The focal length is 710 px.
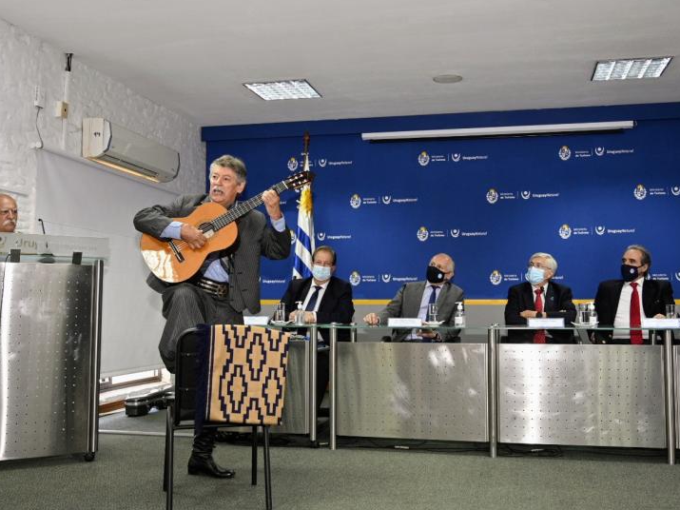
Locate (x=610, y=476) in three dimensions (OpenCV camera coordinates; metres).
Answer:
(1.44, 1.18, 3.71)

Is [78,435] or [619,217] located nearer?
[78,435]

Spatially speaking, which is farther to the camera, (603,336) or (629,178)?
(629,178)

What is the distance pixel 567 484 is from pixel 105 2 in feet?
13.7

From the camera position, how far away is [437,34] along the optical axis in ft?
17.5

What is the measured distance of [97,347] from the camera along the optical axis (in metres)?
4.27

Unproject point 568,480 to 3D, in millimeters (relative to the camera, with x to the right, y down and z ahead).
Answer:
(1172, 1161, 3591)

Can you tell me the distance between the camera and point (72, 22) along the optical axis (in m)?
5.29

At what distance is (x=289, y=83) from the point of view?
6.68 meters

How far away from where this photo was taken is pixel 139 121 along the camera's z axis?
22.9ft

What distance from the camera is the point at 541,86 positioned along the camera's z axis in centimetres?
655

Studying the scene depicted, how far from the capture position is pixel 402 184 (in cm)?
772

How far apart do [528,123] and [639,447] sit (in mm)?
4041

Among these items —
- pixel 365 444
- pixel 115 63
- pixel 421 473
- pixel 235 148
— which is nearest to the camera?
pixel 421 473

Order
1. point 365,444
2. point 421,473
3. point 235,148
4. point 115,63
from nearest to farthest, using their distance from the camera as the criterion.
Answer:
1. point 421,473
2. point 365,444
3. point 115,63
4. point 235,148

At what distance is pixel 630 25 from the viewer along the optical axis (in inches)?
200

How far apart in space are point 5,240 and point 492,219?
483cm

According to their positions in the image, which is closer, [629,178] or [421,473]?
[421,473]

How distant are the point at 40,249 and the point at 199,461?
1549mm

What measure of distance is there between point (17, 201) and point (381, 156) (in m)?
3.76

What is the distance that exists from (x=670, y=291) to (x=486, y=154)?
2.85 meters

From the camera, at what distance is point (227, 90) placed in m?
6.88

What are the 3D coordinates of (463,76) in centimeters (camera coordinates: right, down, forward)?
(110, -159, 632)
